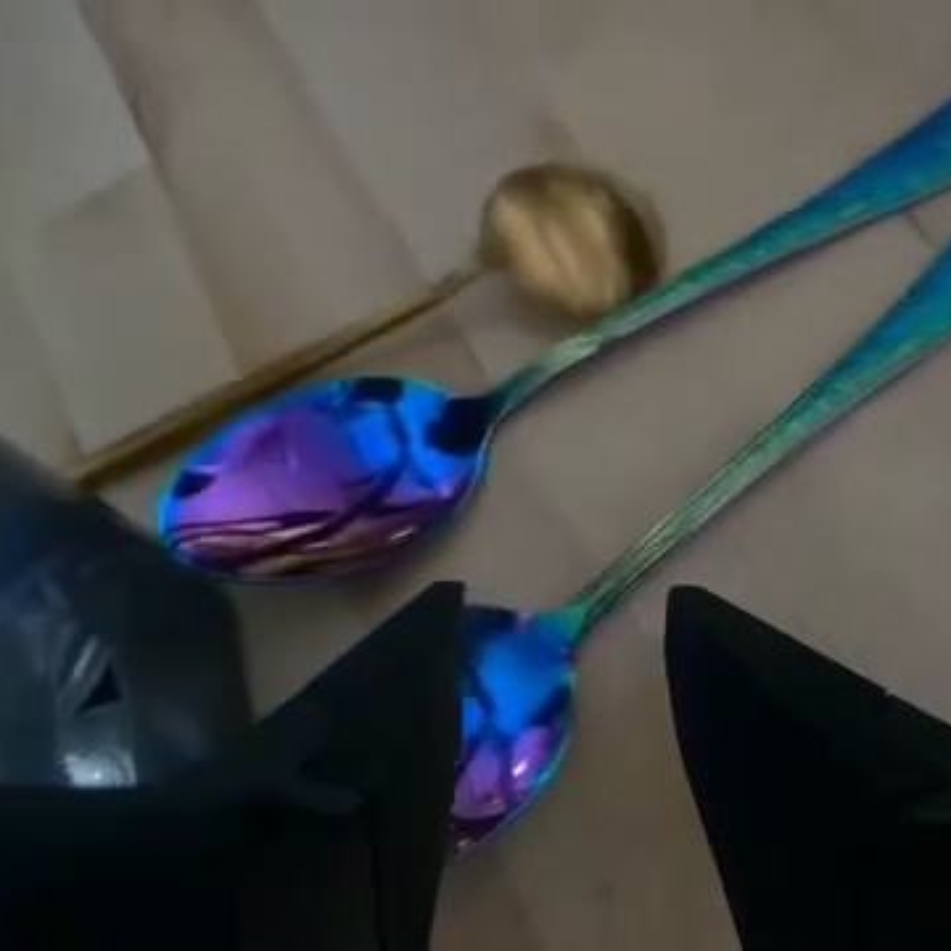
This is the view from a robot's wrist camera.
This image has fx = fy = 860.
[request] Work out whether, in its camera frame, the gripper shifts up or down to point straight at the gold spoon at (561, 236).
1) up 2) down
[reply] 1
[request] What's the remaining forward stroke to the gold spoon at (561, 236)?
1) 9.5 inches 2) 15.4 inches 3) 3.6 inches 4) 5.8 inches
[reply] 3
